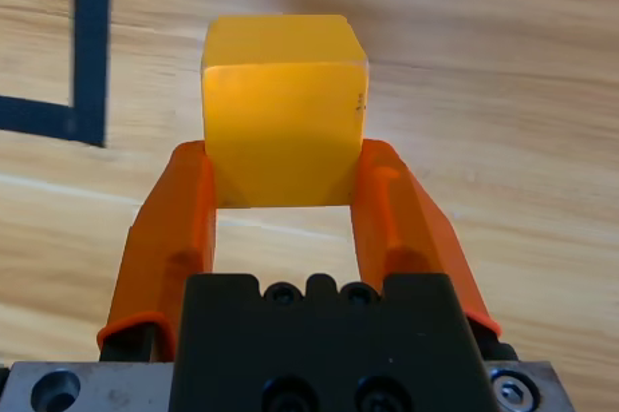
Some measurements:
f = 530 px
The yellow cube has a width of 4cm.
Measured from the camera, the yellow cube is 13cm away.
